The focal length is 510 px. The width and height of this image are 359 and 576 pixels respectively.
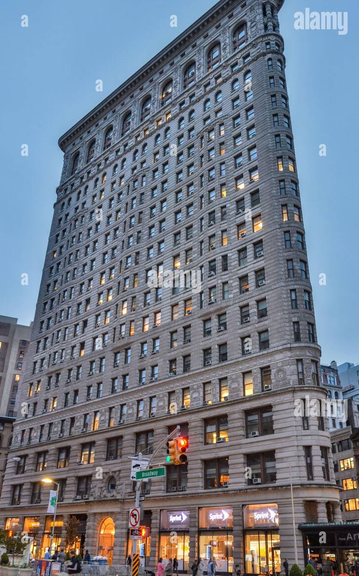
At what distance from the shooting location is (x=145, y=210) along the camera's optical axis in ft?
222

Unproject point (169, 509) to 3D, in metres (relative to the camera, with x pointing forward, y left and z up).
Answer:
(47.25, 0.93, -20.64)

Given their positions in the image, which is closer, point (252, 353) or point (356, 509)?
point (252, 353)

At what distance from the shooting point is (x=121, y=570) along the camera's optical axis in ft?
137

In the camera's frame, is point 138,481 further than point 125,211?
No

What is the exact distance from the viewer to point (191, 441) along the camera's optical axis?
155 ft

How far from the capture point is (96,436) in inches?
2338

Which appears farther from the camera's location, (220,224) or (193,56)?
(193,56)

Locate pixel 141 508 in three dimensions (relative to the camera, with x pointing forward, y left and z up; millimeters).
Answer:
(28350, 2114, -12363)

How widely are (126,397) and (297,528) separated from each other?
2577cm

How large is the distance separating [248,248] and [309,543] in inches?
1045

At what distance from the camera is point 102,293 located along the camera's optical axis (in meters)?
70.0

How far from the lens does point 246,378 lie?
45.7m

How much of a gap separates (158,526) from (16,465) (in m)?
31.9

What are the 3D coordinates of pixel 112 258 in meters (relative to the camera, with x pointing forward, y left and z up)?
(70.62, 9.16, 4.05)

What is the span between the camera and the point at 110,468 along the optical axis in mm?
55434

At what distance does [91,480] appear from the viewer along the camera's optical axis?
190 ft

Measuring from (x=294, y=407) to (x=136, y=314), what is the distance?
26153mm

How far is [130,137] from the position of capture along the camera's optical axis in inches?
3106

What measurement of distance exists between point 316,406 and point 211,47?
53122mm

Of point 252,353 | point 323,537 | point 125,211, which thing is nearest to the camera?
point 323,537

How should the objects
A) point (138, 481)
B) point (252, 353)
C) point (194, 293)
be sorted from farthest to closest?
point (194, 293) → point (252, 353) → point (138, 481)

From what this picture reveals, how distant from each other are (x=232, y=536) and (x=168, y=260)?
101 ft
